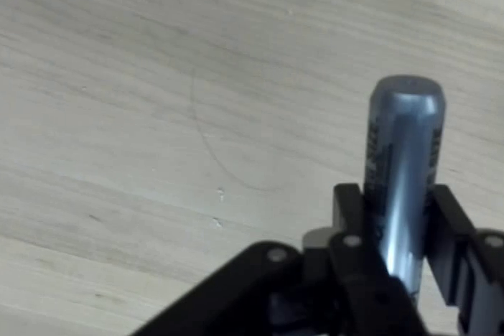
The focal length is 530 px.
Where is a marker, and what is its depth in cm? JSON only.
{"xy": [406, 100], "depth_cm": 14.2}
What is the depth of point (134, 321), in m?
0.286
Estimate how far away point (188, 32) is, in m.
0.228
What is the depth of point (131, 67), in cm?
23.4
